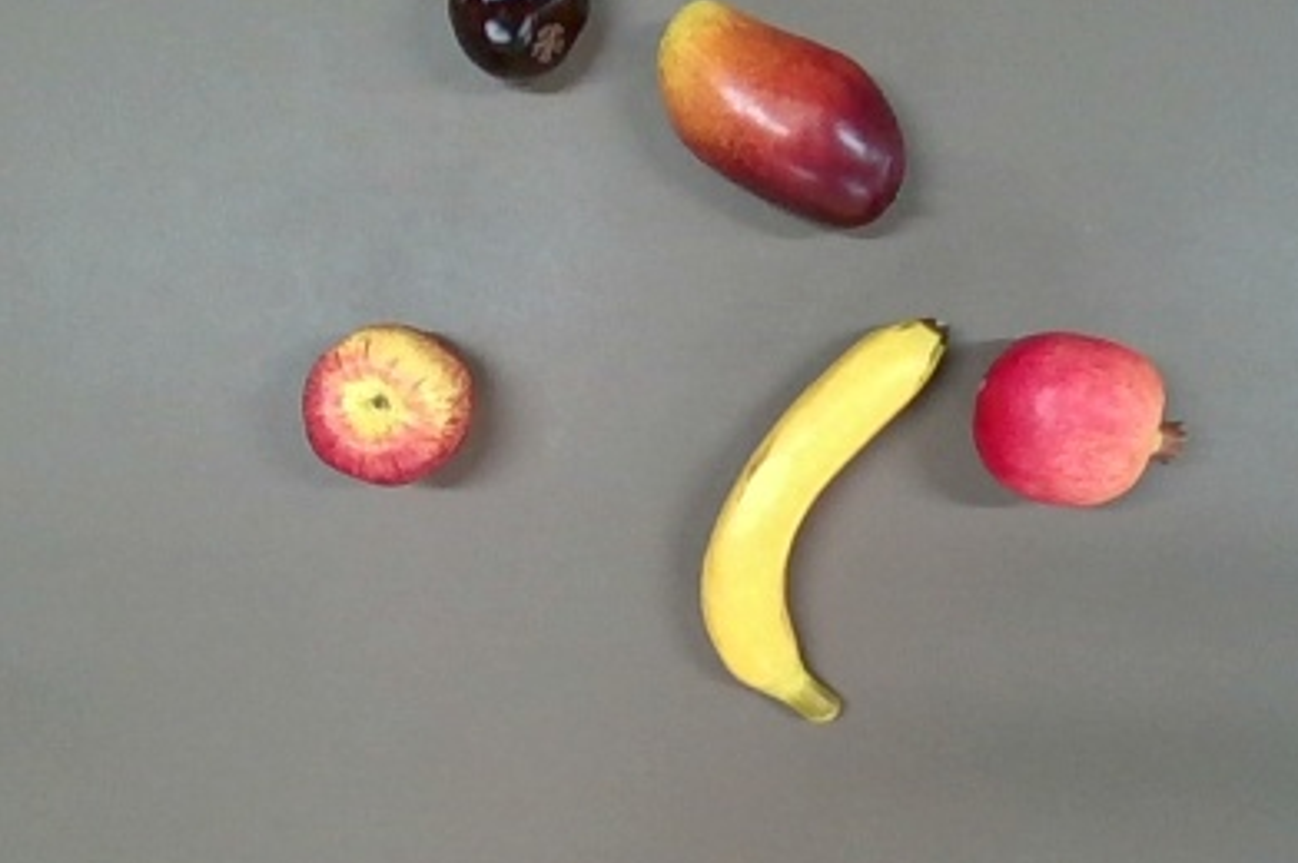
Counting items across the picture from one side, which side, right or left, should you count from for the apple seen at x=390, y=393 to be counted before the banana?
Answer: Left
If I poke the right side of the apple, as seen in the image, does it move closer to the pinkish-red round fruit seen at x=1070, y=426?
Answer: No
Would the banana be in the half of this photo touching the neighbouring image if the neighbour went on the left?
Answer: No
